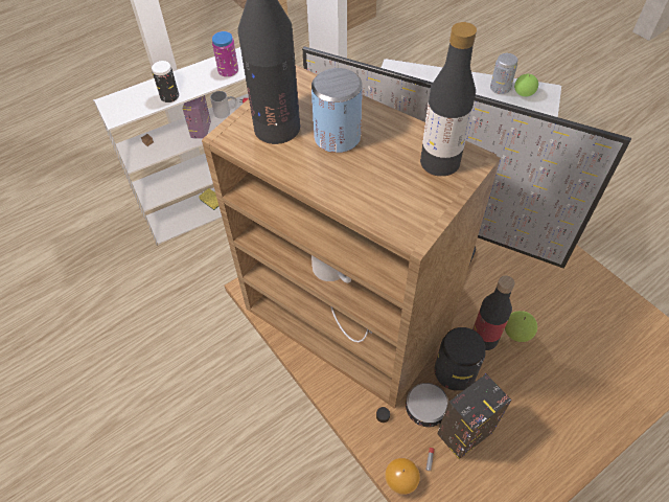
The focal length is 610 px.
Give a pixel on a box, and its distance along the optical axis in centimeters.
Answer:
[473, 415], 109.5 centimeters

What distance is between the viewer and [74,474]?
6.845 feet

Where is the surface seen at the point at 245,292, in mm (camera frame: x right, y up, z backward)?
(-199, -92, -1353)

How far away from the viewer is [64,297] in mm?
2504

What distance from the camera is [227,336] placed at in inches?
94.15

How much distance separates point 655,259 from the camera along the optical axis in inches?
101.27

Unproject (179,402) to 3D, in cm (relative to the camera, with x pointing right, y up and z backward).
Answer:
(-57.4, -55.9, -223.6)

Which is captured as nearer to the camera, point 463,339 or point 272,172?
point 272,172

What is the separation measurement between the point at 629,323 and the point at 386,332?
647mm

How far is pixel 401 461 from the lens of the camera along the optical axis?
1.167 meters

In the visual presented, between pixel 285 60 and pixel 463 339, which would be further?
pixel 463 339

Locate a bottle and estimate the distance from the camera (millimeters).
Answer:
(450, 106), 816 millimeters

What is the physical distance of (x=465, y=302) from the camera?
1430 mm

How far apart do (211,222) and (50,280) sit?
730 millimetres

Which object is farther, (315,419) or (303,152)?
(315,419)

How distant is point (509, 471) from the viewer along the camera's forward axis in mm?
1211

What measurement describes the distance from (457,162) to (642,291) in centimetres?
190.3

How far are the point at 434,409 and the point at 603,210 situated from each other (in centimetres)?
183.1

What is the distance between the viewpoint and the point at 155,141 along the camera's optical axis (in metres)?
2.375

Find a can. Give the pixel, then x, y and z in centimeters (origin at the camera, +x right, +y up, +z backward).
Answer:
[337, 109], at (0.3, 20.4, -88.1)
